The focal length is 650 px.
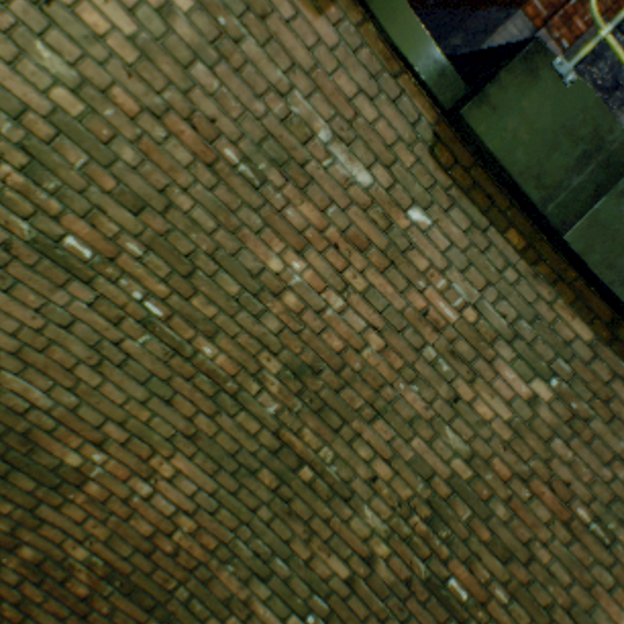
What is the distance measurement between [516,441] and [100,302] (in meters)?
2.66

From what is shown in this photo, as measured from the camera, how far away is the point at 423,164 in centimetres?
387

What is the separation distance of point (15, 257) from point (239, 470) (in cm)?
179

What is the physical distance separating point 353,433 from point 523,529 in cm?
125

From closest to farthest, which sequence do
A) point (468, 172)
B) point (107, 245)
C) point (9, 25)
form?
point (9, 25), point (107, 245), point (468, 172)

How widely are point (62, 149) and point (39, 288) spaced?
76cm

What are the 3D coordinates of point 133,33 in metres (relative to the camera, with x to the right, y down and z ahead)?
(-0.82, -1.33, 3.20)

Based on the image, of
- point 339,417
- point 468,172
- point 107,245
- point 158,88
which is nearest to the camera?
point 158,88

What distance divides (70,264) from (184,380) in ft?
3.08

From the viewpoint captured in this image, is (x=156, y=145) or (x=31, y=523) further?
(x=31, y=523)

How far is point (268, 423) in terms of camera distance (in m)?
4.20

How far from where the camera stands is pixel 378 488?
4.25 metres

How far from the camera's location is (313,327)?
4075 mm

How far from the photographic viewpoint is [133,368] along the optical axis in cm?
399

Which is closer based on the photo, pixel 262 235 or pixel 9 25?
pixel 9 25

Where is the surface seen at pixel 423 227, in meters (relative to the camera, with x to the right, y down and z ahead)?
(0.71, -0.53, 3.97)

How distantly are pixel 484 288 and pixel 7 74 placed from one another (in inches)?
110

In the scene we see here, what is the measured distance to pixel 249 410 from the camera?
4.17 m

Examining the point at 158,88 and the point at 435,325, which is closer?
the point at 158,88

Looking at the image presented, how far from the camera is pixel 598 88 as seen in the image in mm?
6639

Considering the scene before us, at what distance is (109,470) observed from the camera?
419 cm

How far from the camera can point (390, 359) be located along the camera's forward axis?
13.6ft

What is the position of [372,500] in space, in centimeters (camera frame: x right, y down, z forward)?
(42, 121, 425)
